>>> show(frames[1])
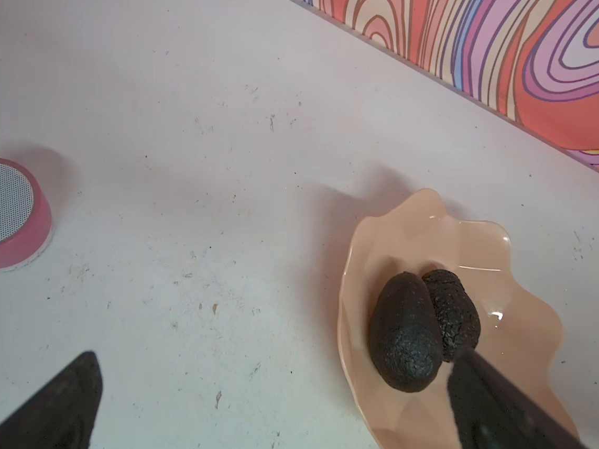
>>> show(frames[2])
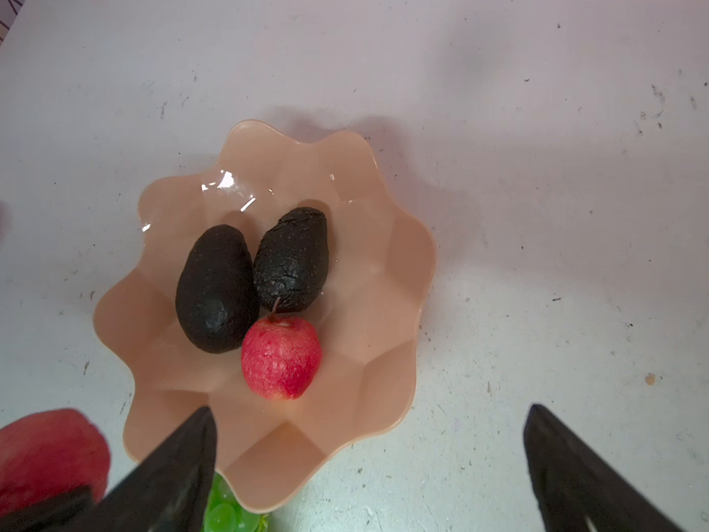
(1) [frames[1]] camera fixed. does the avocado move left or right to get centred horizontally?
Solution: left
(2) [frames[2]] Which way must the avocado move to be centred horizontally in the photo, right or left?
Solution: right
